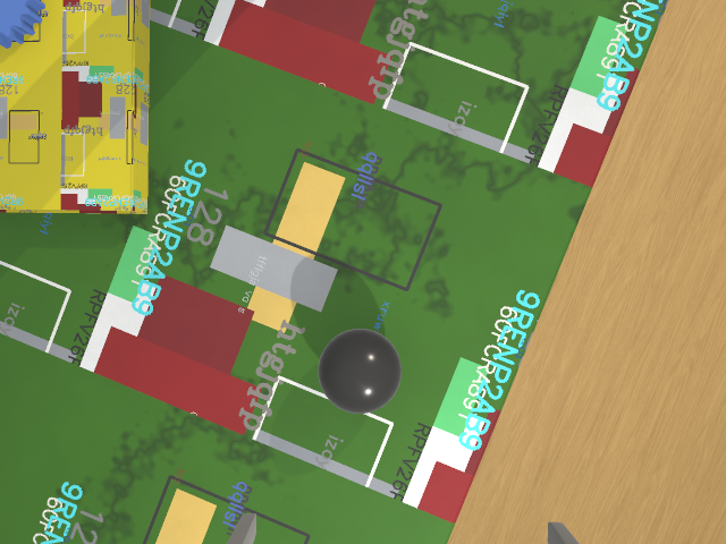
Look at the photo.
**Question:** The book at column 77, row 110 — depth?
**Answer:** ~27.1 cm

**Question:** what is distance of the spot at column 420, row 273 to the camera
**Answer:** ~27.8 cm

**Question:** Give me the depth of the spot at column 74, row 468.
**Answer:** ~29.1 cm

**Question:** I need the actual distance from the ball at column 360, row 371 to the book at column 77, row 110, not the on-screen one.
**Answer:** ~20.5 cm

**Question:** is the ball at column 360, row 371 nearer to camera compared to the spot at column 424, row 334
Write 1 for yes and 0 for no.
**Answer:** 1

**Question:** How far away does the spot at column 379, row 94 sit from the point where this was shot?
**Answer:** ~27.9 cm

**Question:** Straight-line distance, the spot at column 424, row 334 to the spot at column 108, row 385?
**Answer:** ~18.3 cm

